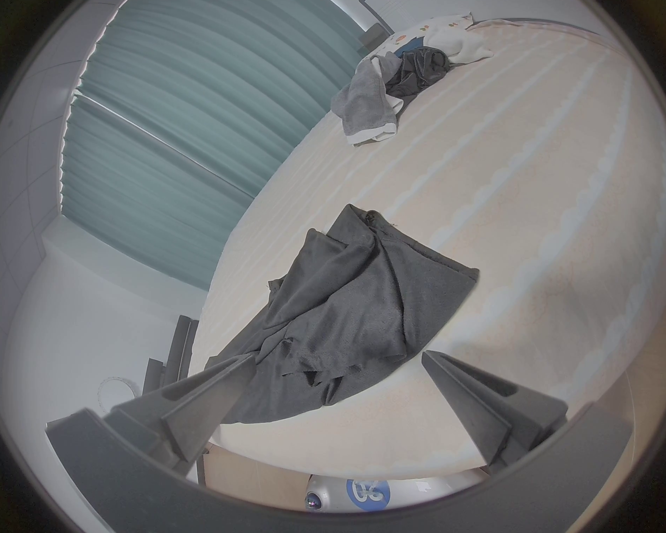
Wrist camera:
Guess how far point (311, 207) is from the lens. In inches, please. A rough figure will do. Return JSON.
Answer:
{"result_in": 15}
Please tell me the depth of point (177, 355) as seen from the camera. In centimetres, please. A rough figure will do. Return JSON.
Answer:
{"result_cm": 156}
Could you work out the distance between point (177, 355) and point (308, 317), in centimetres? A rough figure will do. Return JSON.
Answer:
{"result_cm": 239}
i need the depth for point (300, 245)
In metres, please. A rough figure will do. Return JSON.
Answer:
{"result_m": 0.34}
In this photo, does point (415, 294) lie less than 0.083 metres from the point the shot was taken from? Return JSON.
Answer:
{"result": false}
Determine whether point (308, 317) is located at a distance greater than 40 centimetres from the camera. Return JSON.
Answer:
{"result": false}
